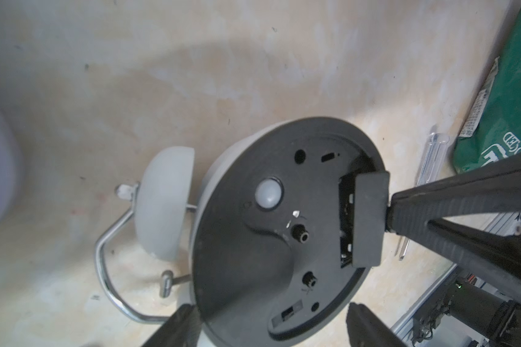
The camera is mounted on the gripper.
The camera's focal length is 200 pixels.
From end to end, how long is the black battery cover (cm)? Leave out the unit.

4.8

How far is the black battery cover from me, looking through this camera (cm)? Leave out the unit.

9.9

